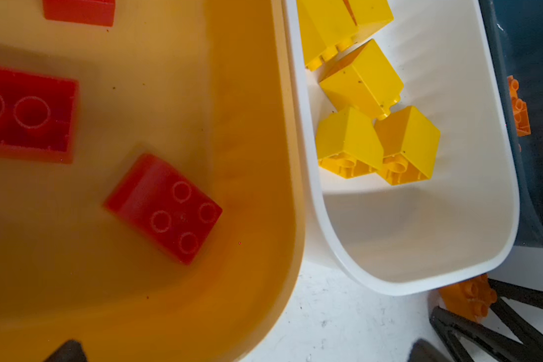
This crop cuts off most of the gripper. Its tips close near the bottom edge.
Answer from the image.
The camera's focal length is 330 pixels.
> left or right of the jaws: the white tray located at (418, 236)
right
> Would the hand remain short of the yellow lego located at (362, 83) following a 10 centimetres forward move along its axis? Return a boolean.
True
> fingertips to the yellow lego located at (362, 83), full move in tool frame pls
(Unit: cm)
7.7 to the right, then 3.5 up, then 15.1 forward
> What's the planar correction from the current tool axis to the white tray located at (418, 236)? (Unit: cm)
12.9 to the right, then 6.7 down
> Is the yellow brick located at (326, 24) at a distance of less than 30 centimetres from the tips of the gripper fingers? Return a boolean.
True
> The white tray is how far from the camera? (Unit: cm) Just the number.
24.5
